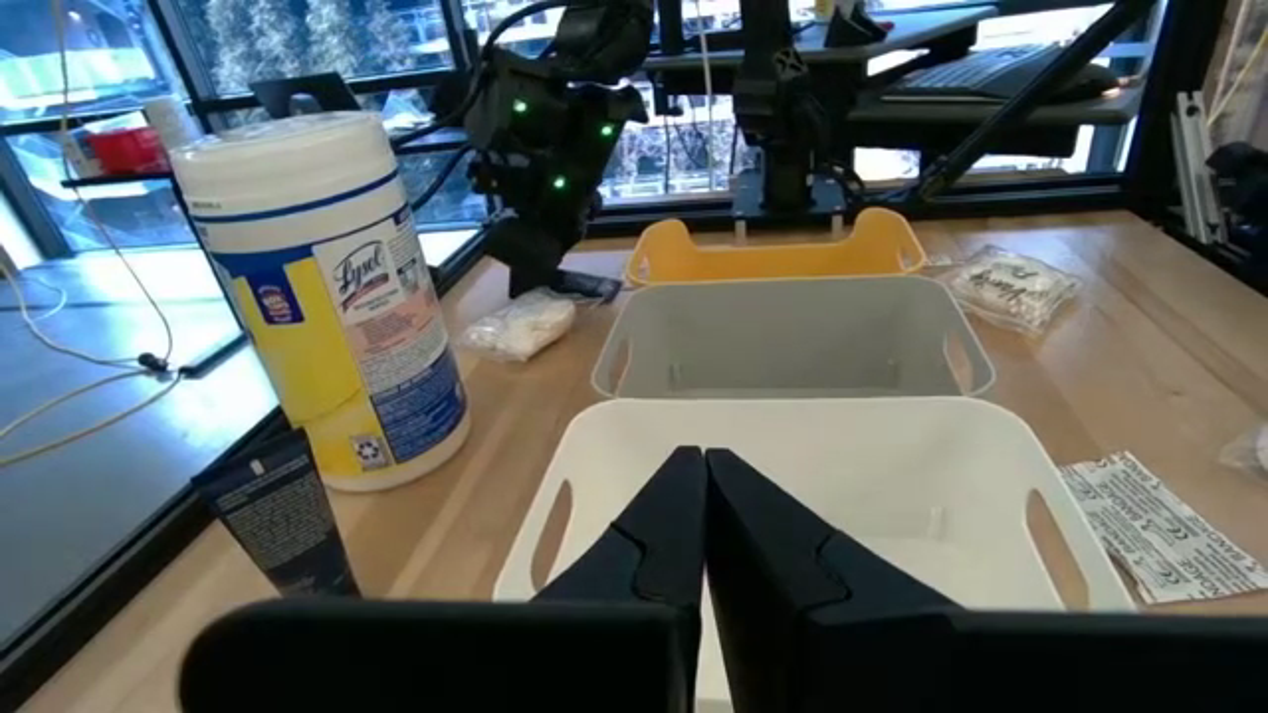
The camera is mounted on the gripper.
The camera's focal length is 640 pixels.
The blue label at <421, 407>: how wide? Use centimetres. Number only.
5.9
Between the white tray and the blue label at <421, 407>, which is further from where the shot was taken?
blue label
